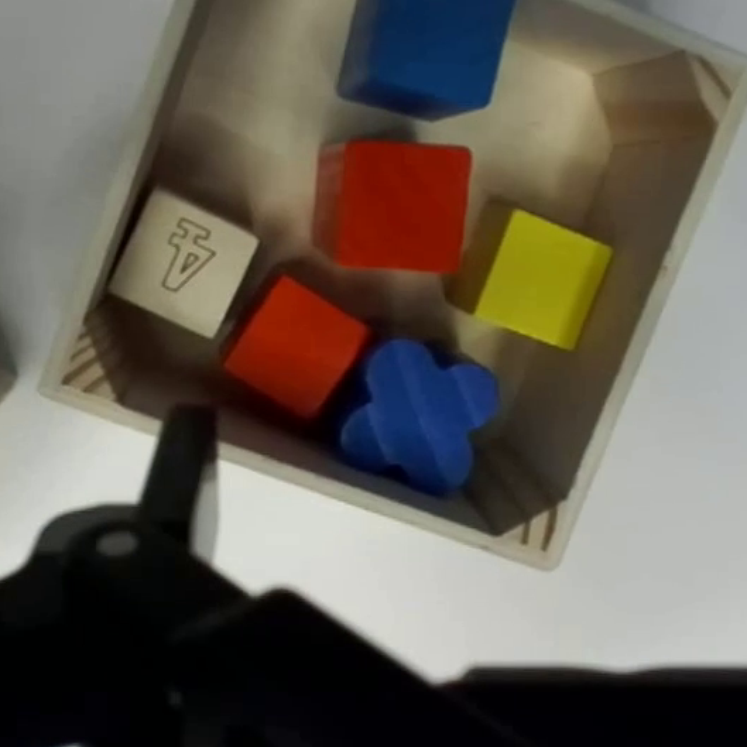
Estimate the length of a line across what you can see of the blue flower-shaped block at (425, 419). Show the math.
Real span: about 3.3 cm
Edges: (351, 389), (472, 439)
Span in pixels = sqrt((472 - 351)^2 + (439 - 389)^2) = 131 px
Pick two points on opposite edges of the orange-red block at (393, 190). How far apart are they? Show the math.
Real span: about 2.9 cm
Edges: (387, 268), (397, 141)
Span in pixels = sqrt((397 - 387)^2 + (268 - 141)^2) = 127 px
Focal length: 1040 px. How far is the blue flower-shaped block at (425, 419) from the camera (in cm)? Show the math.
Depth = focal length * real span / span in pixels = 1040 * 3.3 / 131 = 26.2 cm
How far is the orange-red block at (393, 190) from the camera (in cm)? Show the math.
Depth = focal length * real span / span in pixels = 1040 * 2.9 / 127 = 23.7 cm
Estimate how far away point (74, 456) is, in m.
0.307
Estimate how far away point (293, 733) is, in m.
0.082
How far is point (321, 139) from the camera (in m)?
0.298
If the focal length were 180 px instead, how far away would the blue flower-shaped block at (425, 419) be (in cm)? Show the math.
Depth = focal length * real span / span in pixels = 180 * 3.3 / 131 = 4.5 cm
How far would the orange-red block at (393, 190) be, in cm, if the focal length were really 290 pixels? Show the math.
Depth = focal length * real span / span in pixels = 290 * 2.9 / 127 = 6.6 cm
